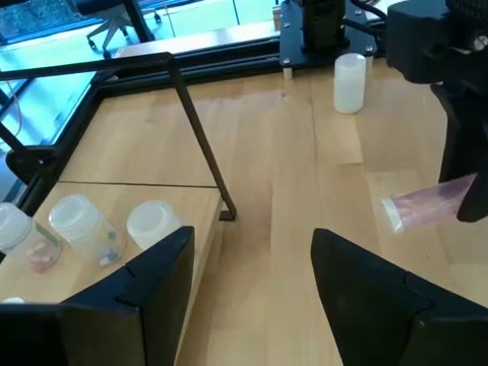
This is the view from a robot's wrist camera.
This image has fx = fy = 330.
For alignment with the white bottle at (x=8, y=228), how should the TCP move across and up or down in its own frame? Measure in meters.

left by 0.180; down by 0.063

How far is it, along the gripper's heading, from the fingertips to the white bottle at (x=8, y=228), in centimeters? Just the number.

13.2

